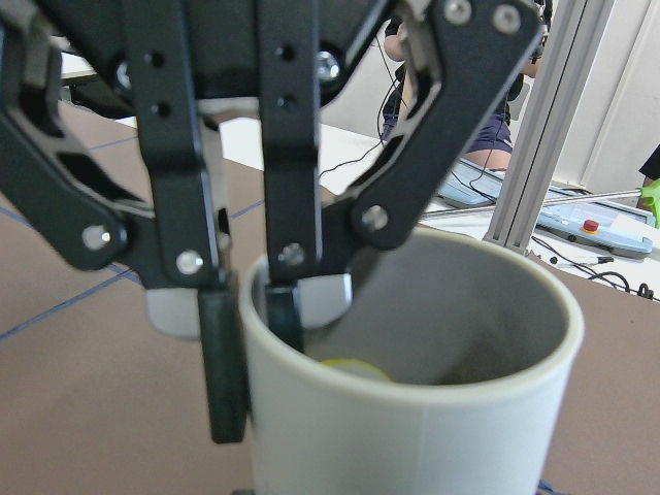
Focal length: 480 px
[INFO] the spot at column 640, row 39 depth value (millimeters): 2050
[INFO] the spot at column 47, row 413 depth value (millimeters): 416
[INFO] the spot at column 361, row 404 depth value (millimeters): 86
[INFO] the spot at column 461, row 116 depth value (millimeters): 100
